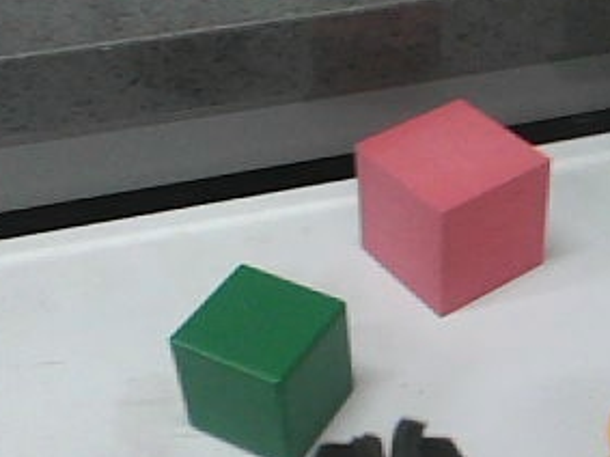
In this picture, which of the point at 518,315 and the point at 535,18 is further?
the point at 535,18

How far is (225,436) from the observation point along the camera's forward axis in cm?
40.9

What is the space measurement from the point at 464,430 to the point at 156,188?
212mm

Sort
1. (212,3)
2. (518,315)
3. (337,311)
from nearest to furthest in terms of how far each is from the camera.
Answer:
(337,311) < (518,315) < (212,3)

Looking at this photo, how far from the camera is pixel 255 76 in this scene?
48.5cm

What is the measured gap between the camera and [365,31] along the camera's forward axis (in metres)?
0.481

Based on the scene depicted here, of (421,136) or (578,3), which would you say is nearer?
(421,136)

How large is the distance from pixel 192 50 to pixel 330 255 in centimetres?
11.1

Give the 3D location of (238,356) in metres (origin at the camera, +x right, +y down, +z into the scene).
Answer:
(-0.024, 0.046, 0.380)

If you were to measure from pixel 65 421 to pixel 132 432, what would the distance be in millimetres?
29

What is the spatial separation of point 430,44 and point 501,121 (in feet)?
0.212

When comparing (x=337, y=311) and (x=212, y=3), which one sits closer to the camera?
(x=337, y=311)

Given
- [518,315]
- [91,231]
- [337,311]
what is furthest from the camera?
[91,231]

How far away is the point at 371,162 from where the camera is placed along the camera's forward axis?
1.477 ft

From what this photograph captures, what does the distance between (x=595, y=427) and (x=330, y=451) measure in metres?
0.312

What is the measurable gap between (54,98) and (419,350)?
0.193 metres

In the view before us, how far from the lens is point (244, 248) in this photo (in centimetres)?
50.3

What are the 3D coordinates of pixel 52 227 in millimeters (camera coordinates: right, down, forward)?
(-125, 0, 537)

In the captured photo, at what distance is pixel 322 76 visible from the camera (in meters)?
0.492

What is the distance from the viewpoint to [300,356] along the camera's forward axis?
1.243 feet

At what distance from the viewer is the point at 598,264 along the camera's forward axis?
1.557ft

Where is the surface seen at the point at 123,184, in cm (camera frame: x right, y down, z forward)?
(-8.9, -2.2, 53.1)

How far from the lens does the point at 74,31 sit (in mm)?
474
